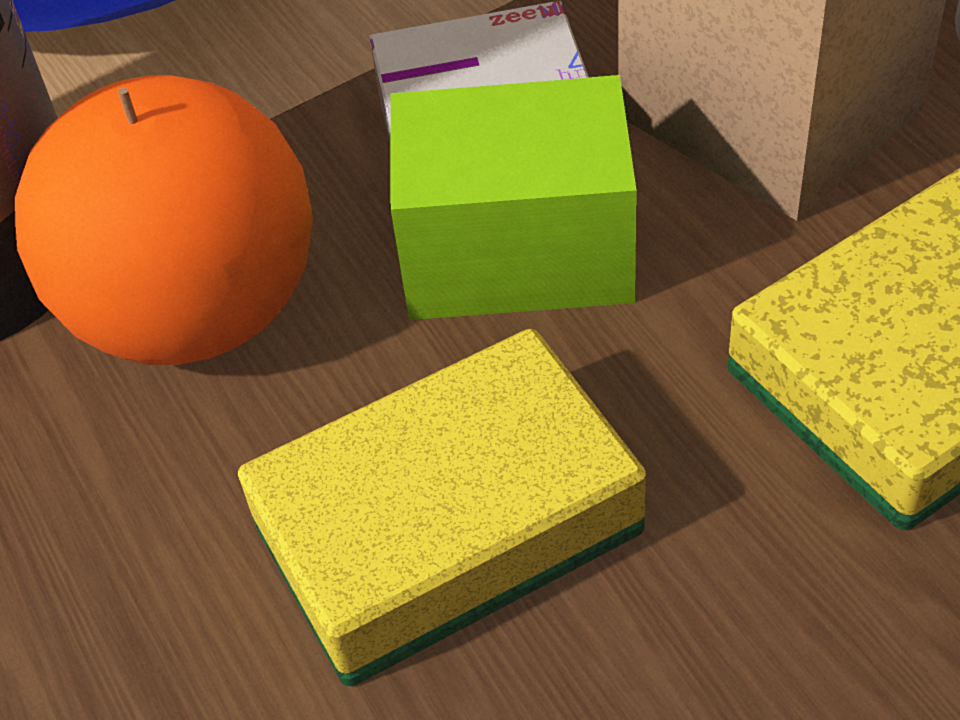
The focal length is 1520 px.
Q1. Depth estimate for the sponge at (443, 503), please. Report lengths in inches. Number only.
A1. 14

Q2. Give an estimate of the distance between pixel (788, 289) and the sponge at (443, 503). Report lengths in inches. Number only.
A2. 4

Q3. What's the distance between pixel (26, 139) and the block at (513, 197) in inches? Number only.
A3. 5

